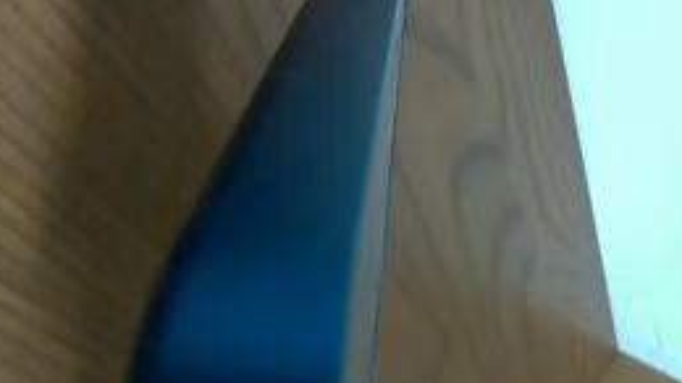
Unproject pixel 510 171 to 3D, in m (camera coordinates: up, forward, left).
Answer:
(0.010, 0.499, -0.096)

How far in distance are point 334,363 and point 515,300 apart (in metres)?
0.56

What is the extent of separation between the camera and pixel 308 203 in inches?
2.55

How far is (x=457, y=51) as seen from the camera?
0.40 meters

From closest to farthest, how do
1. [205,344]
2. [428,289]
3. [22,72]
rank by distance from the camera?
[205,344]
[22,72]
[428,289]

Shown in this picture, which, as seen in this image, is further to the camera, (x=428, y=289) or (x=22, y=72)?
(x=428, y=289)

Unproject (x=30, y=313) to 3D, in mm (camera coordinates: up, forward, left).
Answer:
(-38, 258, 97)

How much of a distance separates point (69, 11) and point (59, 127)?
0.107ft

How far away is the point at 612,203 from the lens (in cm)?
62.7

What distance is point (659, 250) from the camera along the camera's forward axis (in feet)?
2.12

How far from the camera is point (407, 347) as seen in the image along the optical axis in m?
0.49

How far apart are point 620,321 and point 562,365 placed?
0.10 metres

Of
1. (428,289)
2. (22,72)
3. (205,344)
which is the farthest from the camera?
(428,289)

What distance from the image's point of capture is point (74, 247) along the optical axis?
0.26m

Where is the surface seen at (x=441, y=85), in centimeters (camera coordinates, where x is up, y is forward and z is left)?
(4.8, 40.0, -4.5)

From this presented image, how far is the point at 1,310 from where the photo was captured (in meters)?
0.25

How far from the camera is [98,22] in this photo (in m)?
0.24

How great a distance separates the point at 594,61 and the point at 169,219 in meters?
0.29

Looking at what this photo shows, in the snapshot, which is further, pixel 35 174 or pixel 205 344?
pixel 35 174

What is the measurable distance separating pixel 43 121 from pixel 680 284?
568mm

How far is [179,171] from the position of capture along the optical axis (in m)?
0.28
